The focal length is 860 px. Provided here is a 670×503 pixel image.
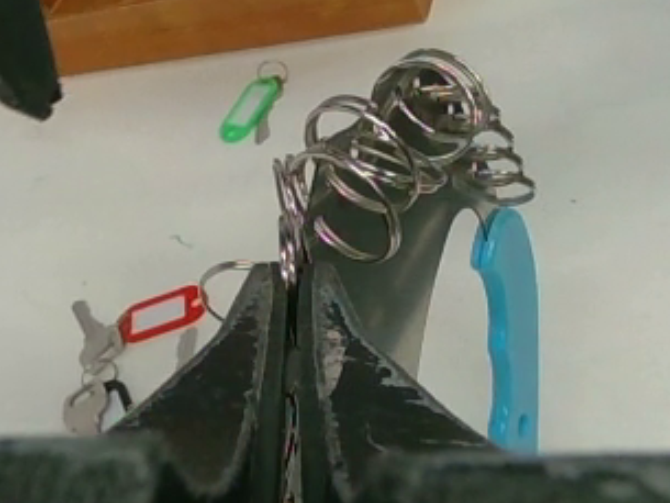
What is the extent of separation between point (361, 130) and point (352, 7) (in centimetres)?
34.6

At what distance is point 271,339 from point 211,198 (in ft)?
1.19

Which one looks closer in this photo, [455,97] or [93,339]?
[455,97]

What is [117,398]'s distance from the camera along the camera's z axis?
40.0cm

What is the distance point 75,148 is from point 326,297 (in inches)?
17.91

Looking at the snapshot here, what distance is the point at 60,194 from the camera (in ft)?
1.70

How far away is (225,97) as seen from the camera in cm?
51.3

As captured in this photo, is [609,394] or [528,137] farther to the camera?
[528,137]

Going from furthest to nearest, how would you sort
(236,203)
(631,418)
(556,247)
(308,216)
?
1. (236,203)
2. (556,247)
3. (631,418)
4. (308,216)

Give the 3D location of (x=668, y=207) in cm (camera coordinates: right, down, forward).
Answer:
(13.6, -1.8, 35.4)

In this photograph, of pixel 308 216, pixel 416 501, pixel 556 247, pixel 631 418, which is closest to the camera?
pixel 416 501

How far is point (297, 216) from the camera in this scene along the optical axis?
0.15m

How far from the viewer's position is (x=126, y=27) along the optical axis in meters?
0.54

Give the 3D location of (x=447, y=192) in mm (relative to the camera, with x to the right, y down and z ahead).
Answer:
(24, -13, 188)

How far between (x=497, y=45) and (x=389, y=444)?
40.4 centimetres

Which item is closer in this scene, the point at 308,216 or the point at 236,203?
the point at 308,216

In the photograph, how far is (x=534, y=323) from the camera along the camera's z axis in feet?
0.77

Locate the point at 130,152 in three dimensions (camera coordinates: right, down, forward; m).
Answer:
(-0.125, -0.060, 0.516)

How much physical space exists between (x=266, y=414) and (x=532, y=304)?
0.515 ft

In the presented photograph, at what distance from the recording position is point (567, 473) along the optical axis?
3.4cm

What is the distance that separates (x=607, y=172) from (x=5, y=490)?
14.58 inches

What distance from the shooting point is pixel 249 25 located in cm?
51.7

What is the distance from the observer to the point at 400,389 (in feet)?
0.31
